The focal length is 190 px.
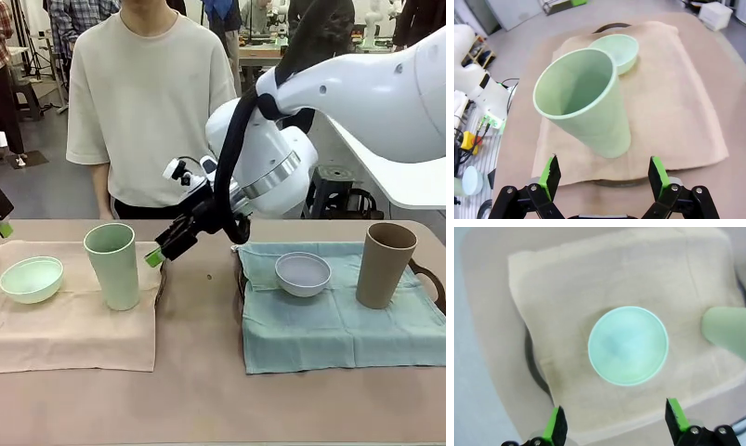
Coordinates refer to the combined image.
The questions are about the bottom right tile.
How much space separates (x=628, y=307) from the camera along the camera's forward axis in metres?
0.263

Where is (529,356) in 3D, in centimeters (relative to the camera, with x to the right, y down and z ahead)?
(-10.8, 3.1, 27.3)

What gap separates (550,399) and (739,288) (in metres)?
0.421

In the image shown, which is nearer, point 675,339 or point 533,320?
point 533,320

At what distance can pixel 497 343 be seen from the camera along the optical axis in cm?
30.2

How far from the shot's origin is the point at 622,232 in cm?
28.2

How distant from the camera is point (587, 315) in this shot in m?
0.297

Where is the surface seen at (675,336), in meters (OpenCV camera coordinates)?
(0.132, 0.000, 0.308)

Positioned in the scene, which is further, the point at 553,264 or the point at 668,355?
the point at 668,355

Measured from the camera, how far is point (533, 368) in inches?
10.87

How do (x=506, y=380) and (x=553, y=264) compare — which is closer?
(x=553, y=264)

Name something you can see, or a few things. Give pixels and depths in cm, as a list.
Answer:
- mint bowl (628, 345): 29.5 cm

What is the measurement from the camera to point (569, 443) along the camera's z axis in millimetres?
339

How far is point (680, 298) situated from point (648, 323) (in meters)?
0.089

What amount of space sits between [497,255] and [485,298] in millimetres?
82

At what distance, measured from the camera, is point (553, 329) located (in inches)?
11.75

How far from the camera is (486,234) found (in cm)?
26.8

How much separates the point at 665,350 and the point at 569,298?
0.547ft
